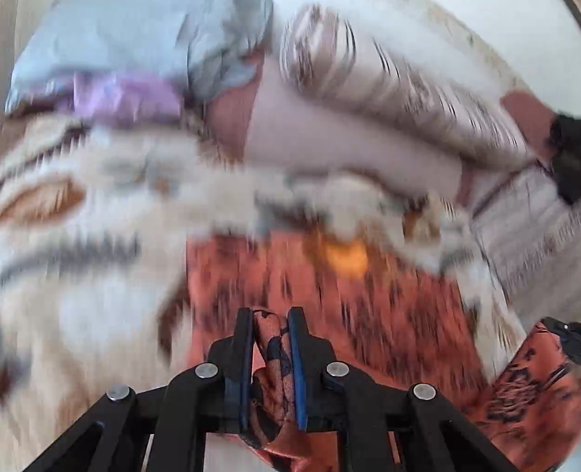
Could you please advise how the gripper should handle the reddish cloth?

Pinch the fabric gently and lift it slowly so that it doesn't snag or slip.

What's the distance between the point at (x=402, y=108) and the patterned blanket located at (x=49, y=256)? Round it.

66 centimeters.

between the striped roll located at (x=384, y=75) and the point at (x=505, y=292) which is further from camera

The point at (x=505, y=292).

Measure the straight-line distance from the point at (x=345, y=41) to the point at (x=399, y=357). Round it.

52 centimeters.

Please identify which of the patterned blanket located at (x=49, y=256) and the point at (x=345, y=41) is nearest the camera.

The patterned blanket located at (x=49, y=256).

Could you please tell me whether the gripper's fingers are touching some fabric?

Yes, they are.

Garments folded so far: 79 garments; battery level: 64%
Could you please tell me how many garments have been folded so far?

So far, 79 garments have been folded.

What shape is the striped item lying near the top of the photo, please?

Long and roughly cylindrical

